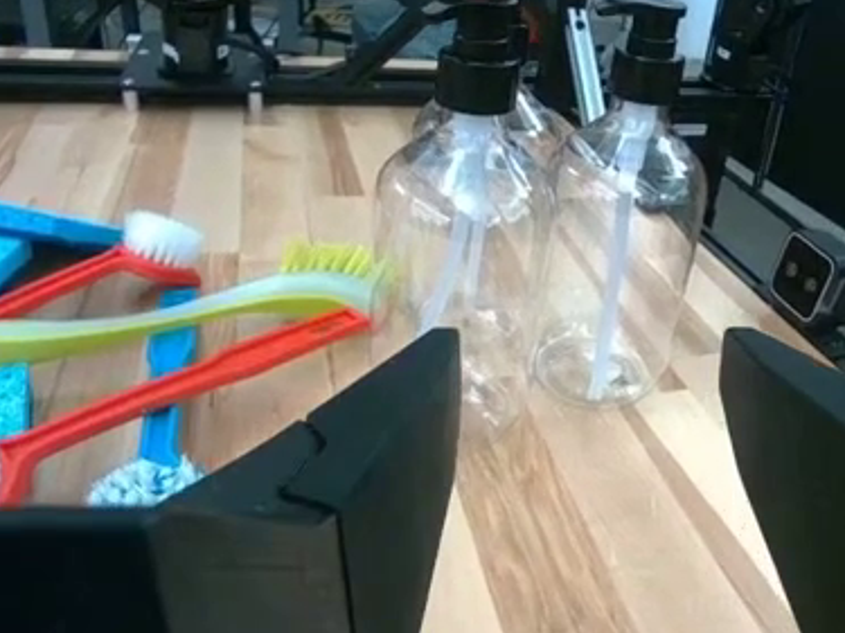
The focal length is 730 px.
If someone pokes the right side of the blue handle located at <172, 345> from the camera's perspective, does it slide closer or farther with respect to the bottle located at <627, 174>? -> farther
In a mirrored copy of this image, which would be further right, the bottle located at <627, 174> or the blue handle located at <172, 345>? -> the blue handle
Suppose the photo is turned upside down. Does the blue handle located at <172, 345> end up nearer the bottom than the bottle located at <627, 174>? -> no
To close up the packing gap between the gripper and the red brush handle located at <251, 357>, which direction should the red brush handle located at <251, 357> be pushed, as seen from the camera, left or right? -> right
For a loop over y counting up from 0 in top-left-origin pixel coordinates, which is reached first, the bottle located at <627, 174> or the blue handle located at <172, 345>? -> the bottle
